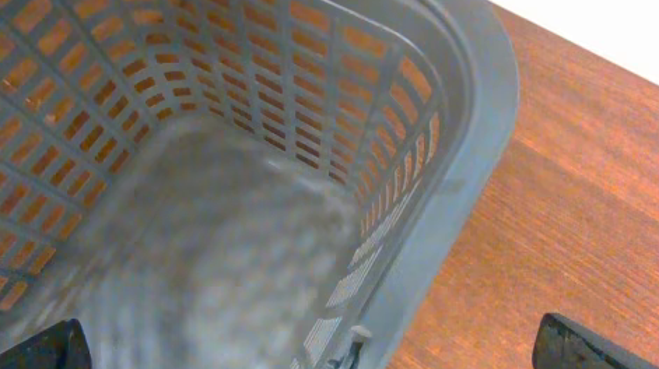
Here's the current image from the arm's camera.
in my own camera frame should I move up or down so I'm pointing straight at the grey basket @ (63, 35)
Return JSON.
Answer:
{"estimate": "up"}
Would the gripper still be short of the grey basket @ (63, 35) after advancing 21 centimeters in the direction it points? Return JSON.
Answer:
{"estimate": true}
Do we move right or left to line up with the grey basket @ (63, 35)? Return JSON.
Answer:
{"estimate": "left"}
